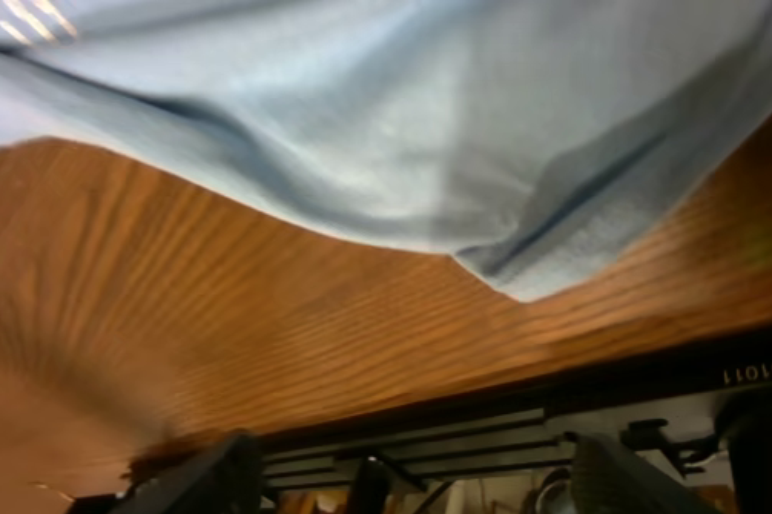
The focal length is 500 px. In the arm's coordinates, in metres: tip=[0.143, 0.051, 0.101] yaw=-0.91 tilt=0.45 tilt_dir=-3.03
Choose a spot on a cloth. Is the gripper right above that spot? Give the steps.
Cloth: pixel (487, 131)
Spot straight below the gripper: (498, 148)
Offset right in the picture: about -0.004 m
Offset up in the picture: about 0.006 m
Picture right, in the arm's axes = (cos(yaw), sin(yaw)) = (cos(-0.91), sin(-0.91)) = (0.614, -0.790)
Picture up, in the arm's axes = (-sin(yaw), cos(yaw)) = (0.790, 0.614)
Move = offset right * picture right + offset up * picture up = -0.004 * (0.614, -0.790) + 0.006 * (0.790, 0.614) = (0.002, 0.007) m
Goal = tip + move = (0.143, 0.051) + (0.002, 0.007) = (0.145, 0.058) m
Distance to move = sqrt(0.002^2 + 0.007^2) = 0.007 m
Lined up (within 0.02 m)? 0.007 < 0.02, so yes
